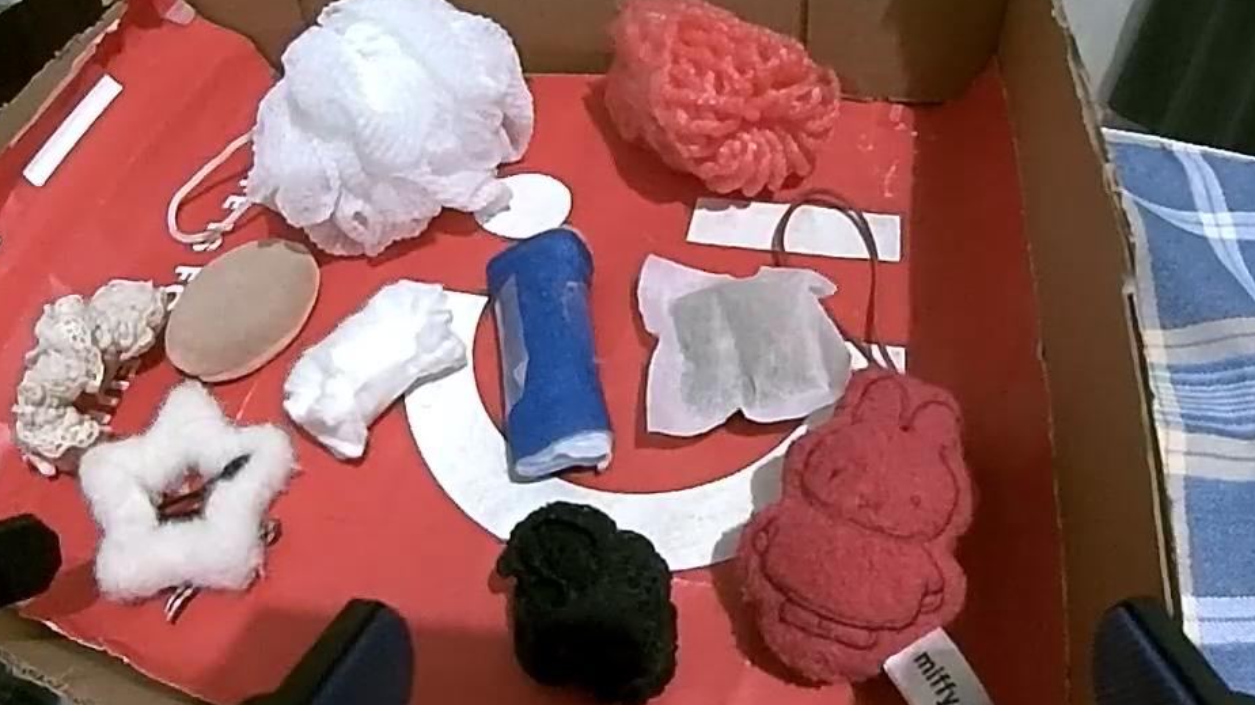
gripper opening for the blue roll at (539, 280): 1 inch.
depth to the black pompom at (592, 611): 6 inches.
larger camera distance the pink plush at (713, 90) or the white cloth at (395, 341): The pink plush.
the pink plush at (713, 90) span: 3 inches.
